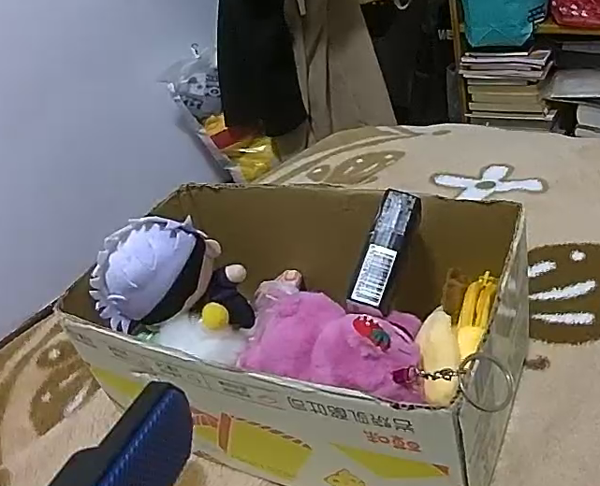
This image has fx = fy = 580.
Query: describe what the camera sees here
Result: An open cardboard box of plush toys and a dark package with a barcode sits on a beige patterned blanket, with hanging clothes and stacked books behind it.
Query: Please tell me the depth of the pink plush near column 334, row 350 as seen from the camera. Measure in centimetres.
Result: 25.4 cm
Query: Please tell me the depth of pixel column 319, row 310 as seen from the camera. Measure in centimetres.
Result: 29.3 cm
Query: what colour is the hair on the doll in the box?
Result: white, slightly lavender
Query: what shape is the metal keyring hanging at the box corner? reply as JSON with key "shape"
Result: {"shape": "circle"}
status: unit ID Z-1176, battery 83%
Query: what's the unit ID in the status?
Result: Z-1176
